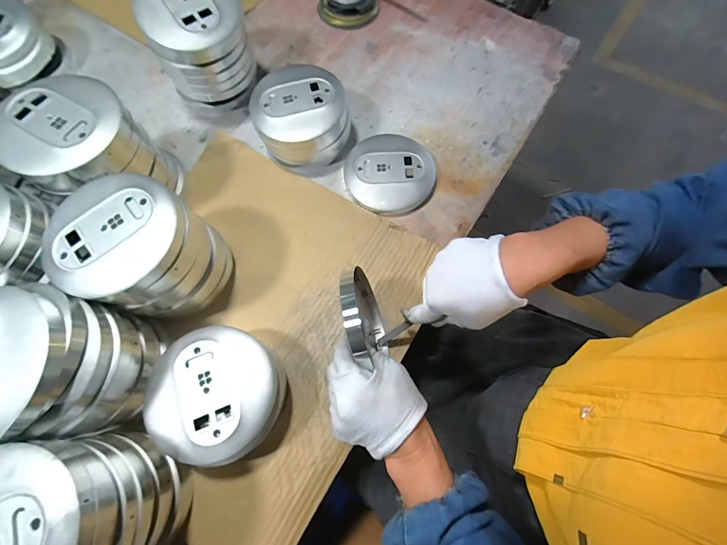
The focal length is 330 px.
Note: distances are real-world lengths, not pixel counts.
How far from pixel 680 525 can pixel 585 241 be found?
19.3cm

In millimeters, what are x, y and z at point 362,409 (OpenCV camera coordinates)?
(-1, 115, 276)

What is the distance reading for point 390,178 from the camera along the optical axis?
481mm

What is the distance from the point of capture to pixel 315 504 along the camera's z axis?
0.37 meters

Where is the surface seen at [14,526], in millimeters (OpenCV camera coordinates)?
(-248, 181, 234)

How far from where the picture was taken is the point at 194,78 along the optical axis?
487 millimetres

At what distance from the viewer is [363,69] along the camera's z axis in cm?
57.4

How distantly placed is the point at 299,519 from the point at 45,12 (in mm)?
964

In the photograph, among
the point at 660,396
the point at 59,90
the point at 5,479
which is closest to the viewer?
the point at 660,396

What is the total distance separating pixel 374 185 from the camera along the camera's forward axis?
0.48 meters

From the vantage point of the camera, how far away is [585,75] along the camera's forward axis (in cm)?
141.0

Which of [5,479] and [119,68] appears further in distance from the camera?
[119,68]

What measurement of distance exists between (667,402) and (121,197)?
0.48 metres

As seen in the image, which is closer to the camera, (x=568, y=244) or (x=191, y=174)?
(x=568, y=244)

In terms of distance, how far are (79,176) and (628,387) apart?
22.12 inches

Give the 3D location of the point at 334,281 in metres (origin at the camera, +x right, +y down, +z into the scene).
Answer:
(-0.039, 0.012, 0.443)

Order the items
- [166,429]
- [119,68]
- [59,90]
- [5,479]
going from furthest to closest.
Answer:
[119,68]
[59,90]
[166,429]
[5,479]

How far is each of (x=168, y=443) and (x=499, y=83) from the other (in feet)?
2.30

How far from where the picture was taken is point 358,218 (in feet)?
1.58

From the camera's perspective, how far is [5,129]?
350mm

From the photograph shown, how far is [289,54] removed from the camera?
1.959 feet

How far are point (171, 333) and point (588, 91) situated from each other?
181.7cm

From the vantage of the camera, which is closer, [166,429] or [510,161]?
[166,429]
